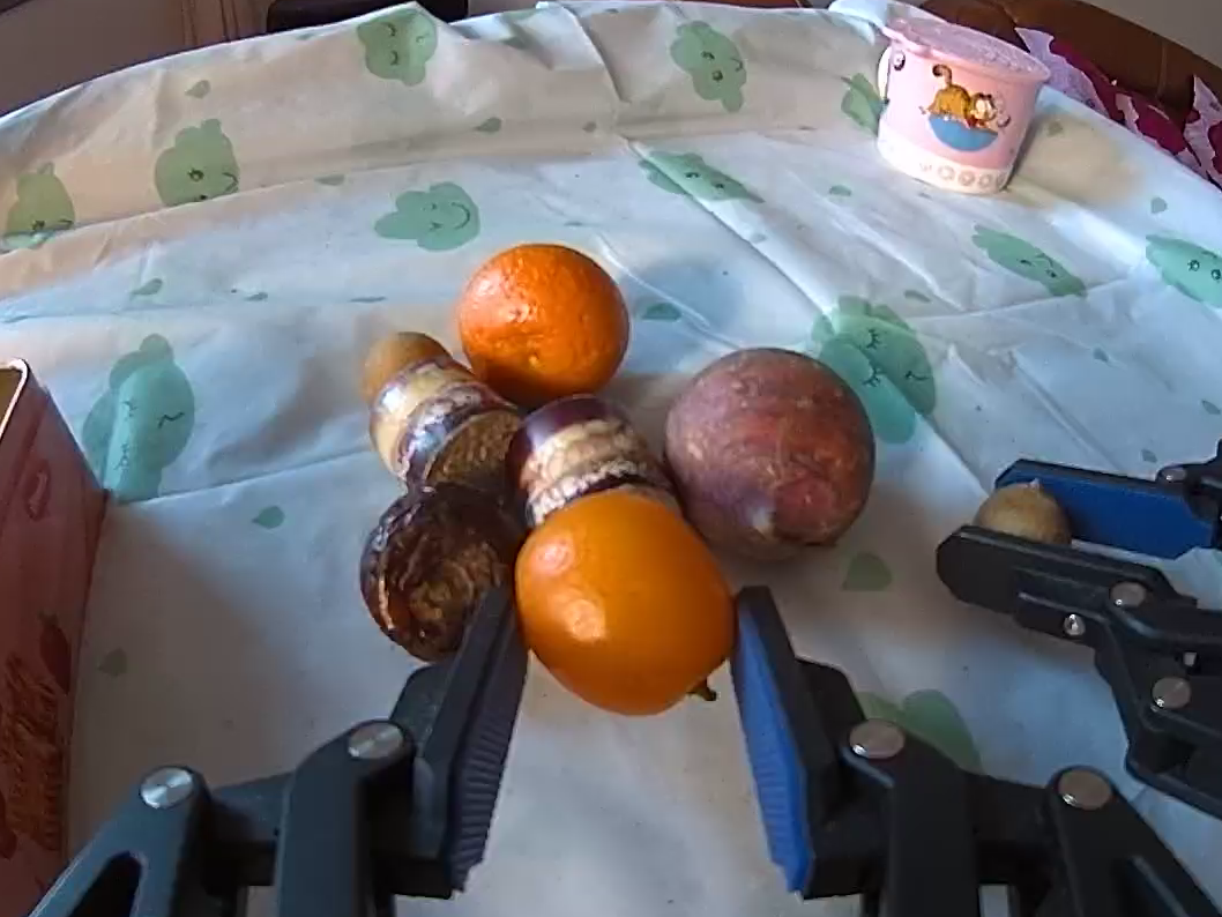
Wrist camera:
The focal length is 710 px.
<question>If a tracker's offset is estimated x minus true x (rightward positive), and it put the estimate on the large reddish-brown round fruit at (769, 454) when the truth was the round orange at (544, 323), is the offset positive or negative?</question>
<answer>positive</answer>
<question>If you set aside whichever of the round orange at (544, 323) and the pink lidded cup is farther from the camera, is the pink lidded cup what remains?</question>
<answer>no</answer>
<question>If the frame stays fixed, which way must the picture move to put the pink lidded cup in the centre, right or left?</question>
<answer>left</answer>
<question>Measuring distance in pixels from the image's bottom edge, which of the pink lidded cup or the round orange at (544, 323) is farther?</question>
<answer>the pink lidded cup</answer>
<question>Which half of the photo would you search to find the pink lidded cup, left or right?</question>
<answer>right</answer>
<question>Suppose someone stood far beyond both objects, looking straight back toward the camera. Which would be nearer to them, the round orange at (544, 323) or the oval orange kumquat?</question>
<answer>the round orange</answer>
